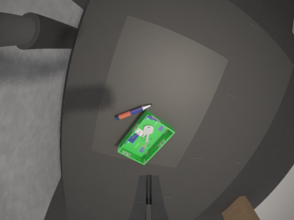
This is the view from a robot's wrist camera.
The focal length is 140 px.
Give the depth of the key at 147,130 relative to the camera. Give it in mm. Just the number.

343

Range to point 34,3 in mm? Just the number.

334

the depth at the tray at 138,139 in mm? Just the number.

355

